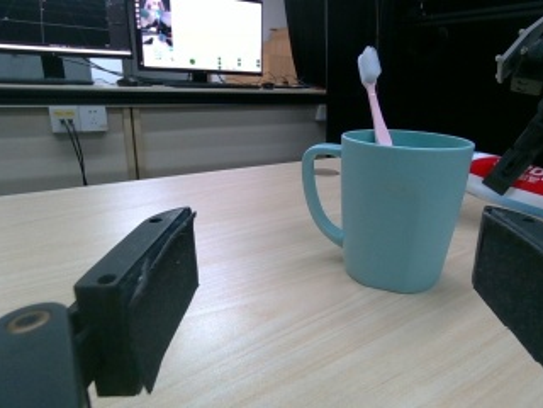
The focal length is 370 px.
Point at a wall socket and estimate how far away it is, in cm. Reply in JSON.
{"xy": [87, 118], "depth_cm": 127.7}
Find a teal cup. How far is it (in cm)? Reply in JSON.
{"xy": [404, 179], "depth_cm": 21.9}
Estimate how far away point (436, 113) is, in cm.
145.0
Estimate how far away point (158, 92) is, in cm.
110.1
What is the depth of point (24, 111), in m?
1.18
